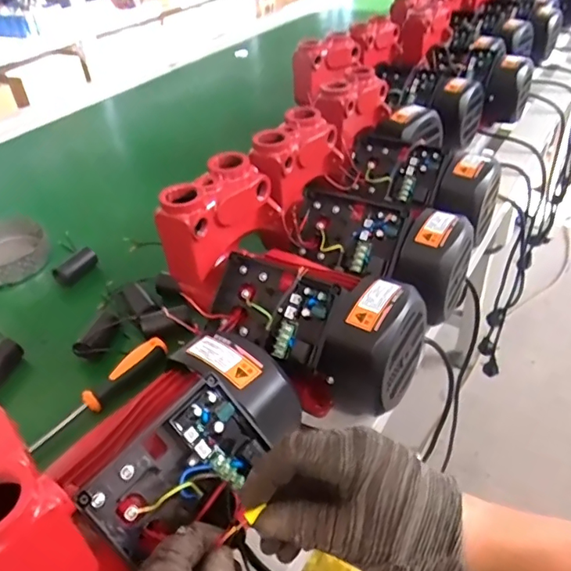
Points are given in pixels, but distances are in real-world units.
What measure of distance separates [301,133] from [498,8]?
103.4cm

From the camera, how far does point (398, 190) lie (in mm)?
686

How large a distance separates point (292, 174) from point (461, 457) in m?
0.932

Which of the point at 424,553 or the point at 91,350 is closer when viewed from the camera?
the point at 424,553

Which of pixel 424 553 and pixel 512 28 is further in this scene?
pixel 512 28

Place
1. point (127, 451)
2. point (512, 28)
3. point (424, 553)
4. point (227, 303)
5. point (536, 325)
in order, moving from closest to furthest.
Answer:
point (424, 553) → point (127, 451) → point (227, 303) → point (512, 28) → point (536, 325)

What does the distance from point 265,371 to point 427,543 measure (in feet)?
0.572

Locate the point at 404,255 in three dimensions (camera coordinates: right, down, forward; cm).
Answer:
(12.7, -3.2, 55.5)

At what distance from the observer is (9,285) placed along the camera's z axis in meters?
0.731

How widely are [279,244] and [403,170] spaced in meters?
0.195

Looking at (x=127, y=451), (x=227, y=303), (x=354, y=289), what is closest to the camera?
(x=127, y=451)

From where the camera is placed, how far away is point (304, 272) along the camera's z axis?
46.1 centimetres

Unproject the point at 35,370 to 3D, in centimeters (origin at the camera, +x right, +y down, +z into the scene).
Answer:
(-35.7, 12.1, 73.9)

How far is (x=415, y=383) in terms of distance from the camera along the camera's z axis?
4.644ft

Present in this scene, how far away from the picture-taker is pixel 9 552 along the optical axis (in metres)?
0.245

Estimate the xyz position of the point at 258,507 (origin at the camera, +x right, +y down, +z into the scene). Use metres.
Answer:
(-0.017, 0.141, 0.329)

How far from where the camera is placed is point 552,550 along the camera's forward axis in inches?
11.98

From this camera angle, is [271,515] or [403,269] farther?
[403,269]

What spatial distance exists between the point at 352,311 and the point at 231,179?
0.180m

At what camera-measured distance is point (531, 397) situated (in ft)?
4.427

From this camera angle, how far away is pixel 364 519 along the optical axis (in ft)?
1.006

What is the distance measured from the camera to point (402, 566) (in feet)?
0.988

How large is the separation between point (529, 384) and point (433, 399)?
254 mm
